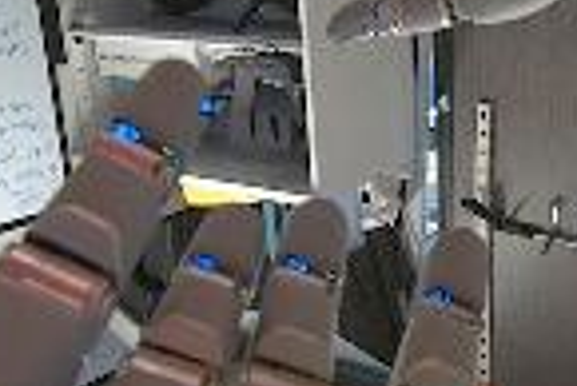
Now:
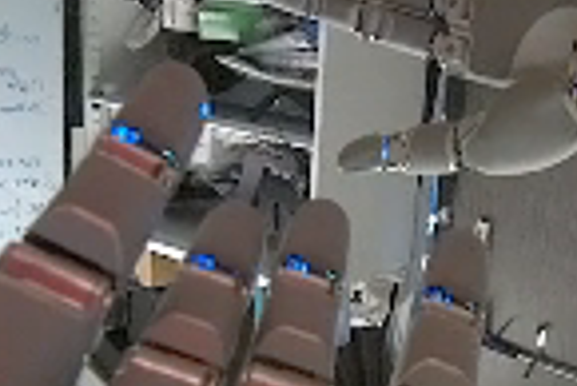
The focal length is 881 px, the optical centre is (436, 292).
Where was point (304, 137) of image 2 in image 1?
[291, 37]
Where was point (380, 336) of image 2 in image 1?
[394, 235]
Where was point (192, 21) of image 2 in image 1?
out of view
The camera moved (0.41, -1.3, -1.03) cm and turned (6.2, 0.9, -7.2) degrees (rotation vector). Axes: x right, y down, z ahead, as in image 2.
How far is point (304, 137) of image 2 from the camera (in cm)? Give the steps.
Match in image 1: (291, 37)
Lens distortion: small, but non-square pixels can throw off triangulation
Depth ≈ 208.1 cm
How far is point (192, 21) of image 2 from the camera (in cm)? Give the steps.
Match in image 1: out of view, so can't triangulate
Depth ≈ 216.4 cm
